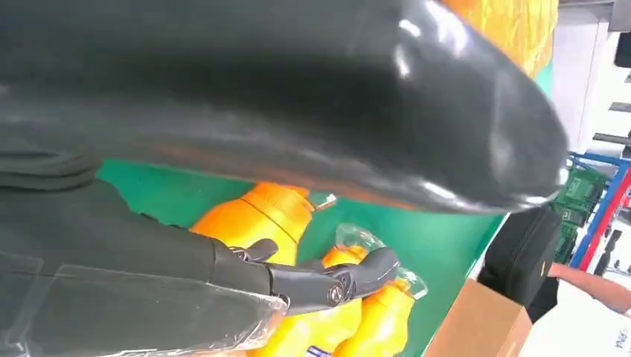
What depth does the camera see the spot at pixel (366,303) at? Approximately 0.413 metres
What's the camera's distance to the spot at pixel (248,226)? Approximately 0.215 metres
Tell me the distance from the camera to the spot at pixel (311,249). Approximately 0.334 metres
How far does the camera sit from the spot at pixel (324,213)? Approximately 0.329 metres
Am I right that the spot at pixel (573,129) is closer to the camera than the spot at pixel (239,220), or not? No
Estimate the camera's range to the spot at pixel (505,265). Approximately 0.759 metres
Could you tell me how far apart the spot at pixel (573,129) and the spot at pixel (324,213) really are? Approximately 1.365 metres
